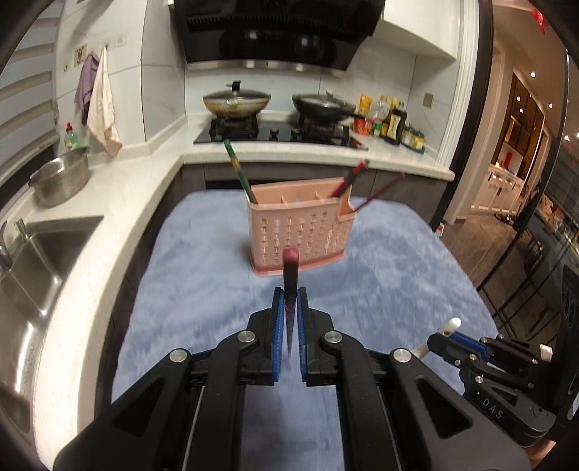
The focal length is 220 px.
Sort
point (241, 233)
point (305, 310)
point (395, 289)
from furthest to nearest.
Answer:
point (241, 233)
point (395, 289)
point (305, 310)

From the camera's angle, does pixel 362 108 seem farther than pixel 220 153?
Yes

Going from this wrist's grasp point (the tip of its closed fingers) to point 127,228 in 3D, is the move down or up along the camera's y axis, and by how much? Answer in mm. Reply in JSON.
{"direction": "up", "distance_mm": 49}

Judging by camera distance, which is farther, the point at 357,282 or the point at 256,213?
the point at 357,282

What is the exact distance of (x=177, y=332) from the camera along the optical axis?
0.930ft

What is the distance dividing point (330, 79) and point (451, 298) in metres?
1.301

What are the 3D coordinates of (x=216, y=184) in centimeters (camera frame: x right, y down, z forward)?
(-28.8, -19.9, 82.4)

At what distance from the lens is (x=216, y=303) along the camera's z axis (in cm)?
33.6

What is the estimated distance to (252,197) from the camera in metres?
0.302

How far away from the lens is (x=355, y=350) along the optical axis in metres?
0.071

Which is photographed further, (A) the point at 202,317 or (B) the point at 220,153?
(B) the point at 220,153

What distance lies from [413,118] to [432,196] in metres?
0.605

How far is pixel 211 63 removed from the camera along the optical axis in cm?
87.4

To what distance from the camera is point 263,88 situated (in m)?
1.086

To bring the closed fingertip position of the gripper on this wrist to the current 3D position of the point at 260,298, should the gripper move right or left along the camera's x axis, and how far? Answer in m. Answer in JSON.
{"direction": "left", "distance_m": 0.049}

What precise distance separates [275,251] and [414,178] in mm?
910

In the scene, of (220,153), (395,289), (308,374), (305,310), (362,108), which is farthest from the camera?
(362,108)

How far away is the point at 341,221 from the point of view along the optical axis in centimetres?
37.6

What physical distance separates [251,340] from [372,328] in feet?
0.997

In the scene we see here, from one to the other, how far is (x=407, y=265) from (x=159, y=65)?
1.095 metres

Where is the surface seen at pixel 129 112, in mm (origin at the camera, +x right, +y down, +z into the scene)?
(-576, -438, 551)

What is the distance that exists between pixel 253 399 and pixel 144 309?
23.2 centimetres

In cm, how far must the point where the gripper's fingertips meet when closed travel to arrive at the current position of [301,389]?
20.3

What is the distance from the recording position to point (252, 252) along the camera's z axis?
0.383m

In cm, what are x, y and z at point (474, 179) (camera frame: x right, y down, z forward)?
(200.7, -60.1, 173.7)

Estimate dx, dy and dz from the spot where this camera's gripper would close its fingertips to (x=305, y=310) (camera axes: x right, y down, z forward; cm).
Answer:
(0.8, 0.1, -2.9)

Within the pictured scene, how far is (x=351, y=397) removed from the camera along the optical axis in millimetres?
49
